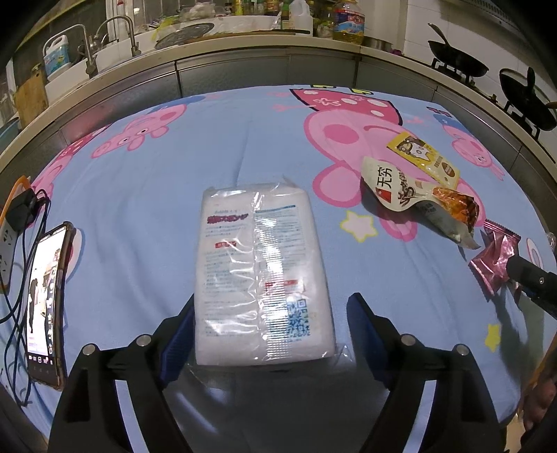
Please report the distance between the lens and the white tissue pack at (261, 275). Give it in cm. 9.5
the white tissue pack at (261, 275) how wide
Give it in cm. 6.0
